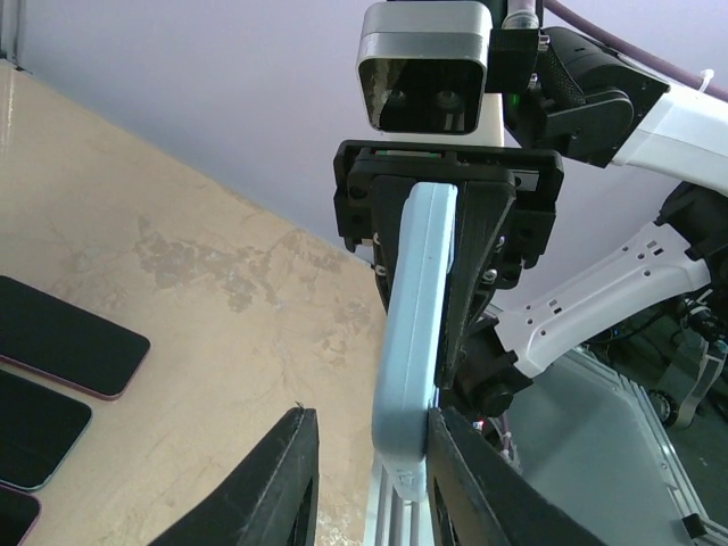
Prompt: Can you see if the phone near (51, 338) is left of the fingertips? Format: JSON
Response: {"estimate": true}

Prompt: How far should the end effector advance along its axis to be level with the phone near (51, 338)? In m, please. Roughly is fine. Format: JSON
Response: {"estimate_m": 0.24}

